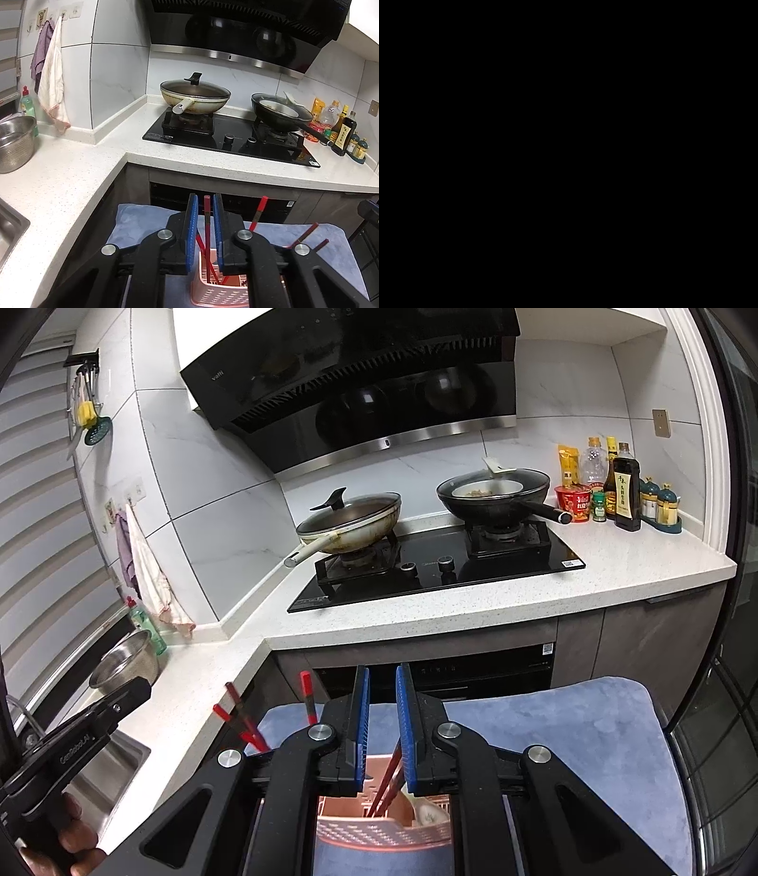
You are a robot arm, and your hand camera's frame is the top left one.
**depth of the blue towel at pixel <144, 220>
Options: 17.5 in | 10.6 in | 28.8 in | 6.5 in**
17.5 in

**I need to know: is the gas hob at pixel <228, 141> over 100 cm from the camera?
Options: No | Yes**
No

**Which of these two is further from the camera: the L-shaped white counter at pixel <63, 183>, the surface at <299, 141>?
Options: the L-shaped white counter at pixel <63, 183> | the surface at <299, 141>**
the surface at <299, 141>

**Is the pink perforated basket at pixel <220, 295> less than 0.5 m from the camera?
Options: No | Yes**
Yes

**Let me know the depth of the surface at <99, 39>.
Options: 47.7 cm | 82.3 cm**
47.7 cm

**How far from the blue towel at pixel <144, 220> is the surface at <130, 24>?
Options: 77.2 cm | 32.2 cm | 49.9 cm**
77.2 cm

